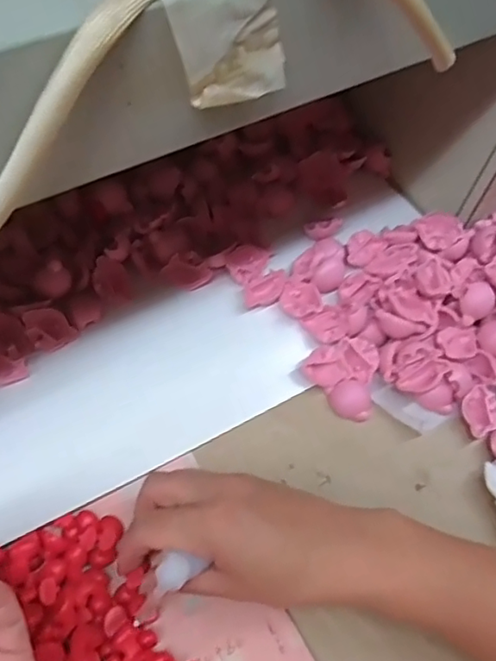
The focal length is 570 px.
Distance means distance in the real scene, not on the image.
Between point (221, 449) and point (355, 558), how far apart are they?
0.129m

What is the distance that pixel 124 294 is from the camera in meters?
0.428

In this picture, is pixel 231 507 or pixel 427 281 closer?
pixel 231 507

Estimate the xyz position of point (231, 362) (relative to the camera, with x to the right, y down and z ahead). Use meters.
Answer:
(-0.013, 0.025, 0.433)

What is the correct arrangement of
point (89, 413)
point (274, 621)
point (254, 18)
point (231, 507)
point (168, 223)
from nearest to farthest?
point (254, 18), point (231, 507), point (274, 621), point (89, 413), point (168, 223)

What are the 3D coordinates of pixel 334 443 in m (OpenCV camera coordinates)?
(0.060, 0.080, 0.403)

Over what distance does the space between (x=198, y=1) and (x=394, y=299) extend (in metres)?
0.277

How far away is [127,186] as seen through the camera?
45.8cm

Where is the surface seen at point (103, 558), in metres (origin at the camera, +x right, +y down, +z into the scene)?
(-0.088, 0.140, 0.340)

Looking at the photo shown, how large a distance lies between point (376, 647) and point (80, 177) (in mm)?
306

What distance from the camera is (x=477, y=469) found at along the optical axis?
1.296ft

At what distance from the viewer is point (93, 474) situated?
39.2 centimetres

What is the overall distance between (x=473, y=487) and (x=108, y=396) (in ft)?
0.858

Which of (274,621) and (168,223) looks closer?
(274,621)

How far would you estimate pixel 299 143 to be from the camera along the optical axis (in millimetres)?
502

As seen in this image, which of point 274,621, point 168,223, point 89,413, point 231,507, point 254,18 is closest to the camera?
point 254,18

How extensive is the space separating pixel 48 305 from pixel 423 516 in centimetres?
29.6

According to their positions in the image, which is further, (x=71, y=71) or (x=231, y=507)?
(x=231, y=507)

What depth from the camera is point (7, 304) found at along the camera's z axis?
15.51 inches

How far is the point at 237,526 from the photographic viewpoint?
29.4 centimetres

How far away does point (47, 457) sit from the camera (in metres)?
0.380

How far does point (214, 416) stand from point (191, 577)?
0.468 ft

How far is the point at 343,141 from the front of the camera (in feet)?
1.672
